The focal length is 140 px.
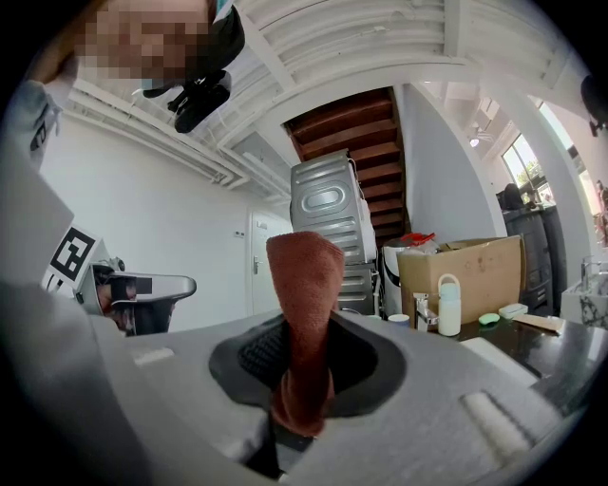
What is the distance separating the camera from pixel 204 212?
1786 millimetres

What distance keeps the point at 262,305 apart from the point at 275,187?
7.244 feet

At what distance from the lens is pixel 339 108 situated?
125.2 cm

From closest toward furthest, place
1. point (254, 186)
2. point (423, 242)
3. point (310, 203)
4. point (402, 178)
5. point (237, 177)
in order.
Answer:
point (423, 242) < point (310, 203) < point (402, 178) < point (237, 177) < point (254, 186)

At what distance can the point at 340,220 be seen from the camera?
2.966 ft

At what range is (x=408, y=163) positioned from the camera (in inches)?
59.86

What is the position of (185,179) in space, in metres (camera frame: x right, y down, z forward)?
(-1.661, -0.801, 1.524)

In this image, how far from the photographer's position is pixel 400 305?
1.163 m

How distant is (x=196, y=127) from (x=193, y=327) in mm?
2525

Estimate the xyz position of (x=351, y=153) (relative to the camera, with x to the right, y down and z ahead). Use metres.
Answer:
(0.549, -1.084, 1.623)

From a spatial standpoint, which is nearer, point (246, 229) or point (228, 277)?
point (228, 277)

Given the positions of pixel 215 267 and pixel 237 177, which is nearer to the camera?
pixel 215 267

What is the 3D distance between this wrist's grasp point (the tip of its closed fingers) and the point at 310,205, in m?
0.948

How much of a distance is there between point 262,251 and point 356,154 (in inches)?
91.44

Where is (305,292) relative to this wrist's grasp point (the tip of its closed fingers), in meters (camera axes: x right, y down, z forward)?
(0.006, -0.018, -0.019)

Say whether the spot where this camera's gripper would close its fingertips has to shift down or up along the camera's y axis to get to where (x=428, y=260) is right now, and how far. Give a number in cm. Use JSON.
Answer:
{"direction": "down", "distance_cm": 3.1}

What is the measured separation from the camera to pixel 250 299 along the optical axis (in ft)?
7.495

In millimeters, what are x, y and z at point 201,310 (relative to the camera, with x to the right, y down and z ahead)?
(-1395, 955, 1520)

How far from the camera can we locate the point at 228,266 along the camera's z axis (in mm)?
2040

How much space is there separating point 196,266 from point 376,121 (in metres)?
2.861

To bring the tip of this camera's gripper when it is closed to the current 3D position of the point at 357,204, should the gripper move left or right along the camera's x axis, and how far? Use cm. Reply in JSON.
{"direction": "right", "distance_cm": 32.7}

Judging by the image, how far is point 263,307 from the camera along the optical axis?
2.529 metres

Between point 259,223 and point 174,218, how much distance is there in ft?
5.161

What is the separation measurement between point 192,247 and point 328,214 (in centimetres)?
177.9

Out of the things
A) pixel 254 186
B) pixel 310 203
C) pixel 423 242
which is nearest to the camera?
pixel 423 242

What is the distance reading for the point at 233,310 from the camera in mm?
1956

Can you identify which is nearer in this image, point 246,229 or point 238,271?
point 238,271
